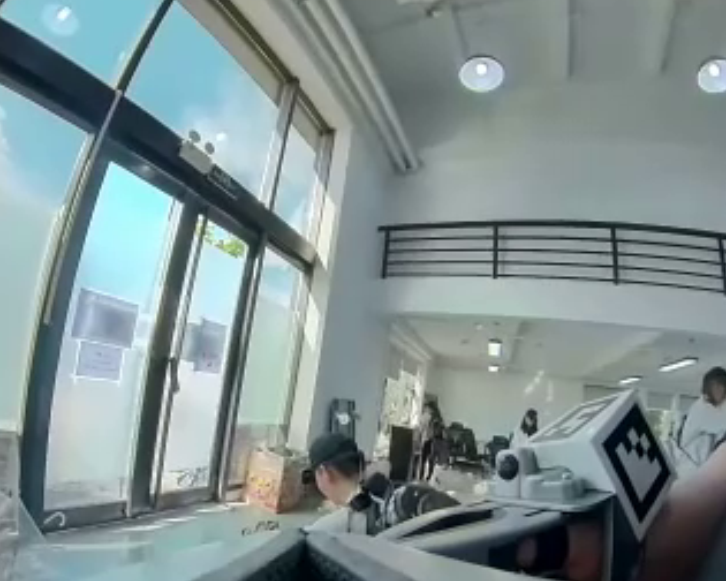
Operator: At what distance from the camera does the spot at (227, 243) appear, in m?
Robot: approx. 2.790m
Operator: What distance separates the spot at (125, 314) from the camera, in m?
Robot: approx. 1.889m
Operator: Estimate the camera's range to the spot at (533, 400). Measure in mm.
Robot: approx. 6670mm
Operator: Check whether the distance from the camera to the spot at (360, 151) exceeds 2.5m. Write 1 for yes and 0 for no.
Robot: 1
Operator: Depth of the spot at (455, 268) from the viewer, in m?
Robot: approx. 4.702m
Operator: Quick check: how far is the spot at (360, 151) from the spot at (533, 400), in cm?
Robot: approx. 568.8cm
